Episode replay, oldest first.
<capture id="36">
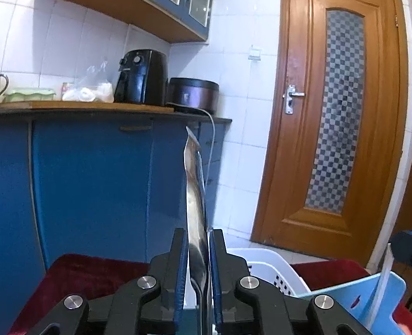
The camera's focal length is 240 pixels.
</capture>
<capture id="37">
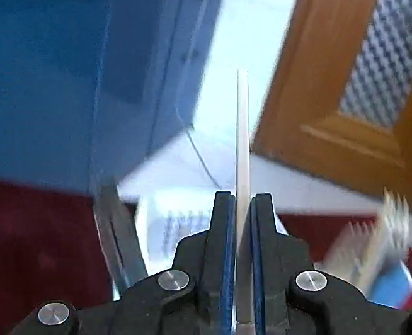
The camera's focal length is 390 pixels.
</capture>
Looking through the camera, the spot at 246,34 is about 152.4 cm away.
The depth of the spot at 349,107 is 148.7 cm.
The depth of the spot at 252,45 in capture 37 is 153.8 cm.
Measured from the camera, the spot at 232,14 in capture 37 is 151.1 cm away.
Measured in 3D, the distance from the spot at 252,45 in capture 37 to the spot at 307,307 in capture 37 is 156.3 cm.
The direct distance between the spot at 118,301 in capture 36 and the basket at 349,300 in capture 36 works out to 16.8 cm.
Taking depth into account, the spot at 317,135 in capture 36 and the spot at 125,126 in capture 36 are 109.0 cm apart.
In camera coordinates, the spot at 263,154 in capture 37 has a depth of 171.5 cm.
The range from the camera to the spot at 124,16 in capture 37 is 91.2 cm.
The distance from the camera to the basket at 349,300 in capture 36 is 14.0 cm.
